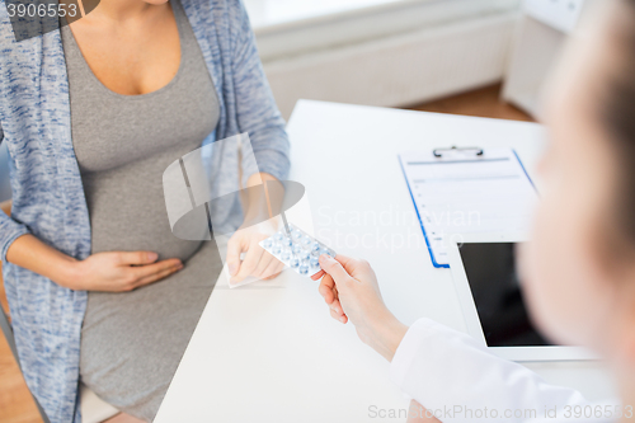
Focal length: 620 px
What's the straight distance from the tablet computer seen at (499,299) over to the printed form on clipboard seen at (467,193)? [inches] Format: JSON
Answer: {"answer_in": 8.0}
Find the depth of the blister pack of pills seen at (297,249). [inches] Format: JSON
Answer: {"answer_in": 31.0}
What's the camera depth reading for the printed form on clipboard seen at (467,193)? [inches] Format: JSON
Answer: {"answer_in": 36.5}
Find the depth of the tablet computer seen at (499,299). [inches] Format: JSON
Answer: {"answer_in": 30.7}
Let me check the distance from the blister pack of pills seen at (297,249) to point (116,136). [inches] Format: JSON
Answer: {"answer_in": 12.7}
